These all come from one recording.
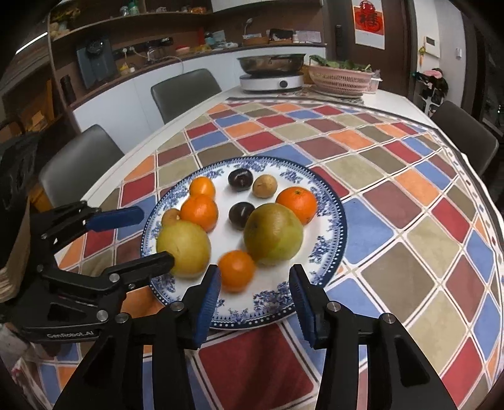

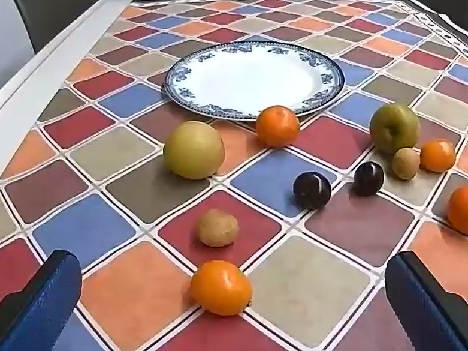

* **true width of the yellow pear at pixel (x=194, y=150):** 5 centimeters
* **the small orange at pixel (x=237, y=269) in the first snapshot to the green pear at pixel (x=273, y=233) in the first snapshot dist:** 4 centimeters
